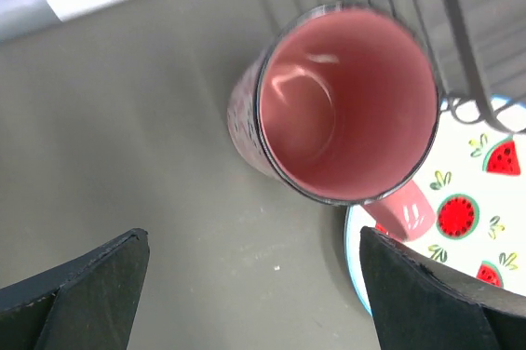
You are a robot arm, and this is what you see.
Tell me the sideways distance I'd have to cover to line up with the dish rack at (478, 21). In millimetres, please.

Close to 177 millimetres to the right.

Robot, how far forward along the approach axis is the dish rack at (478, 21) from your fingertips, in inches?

Still 8.1 inches.

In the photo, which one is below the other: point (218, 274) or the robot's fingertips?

In the photo, point (218, 274) is below the robot's fingertips.

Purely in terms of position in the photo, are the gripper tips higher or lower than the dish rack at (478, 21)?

In the photo, the gripper tips appear lower than the dish rack at (478, 21).

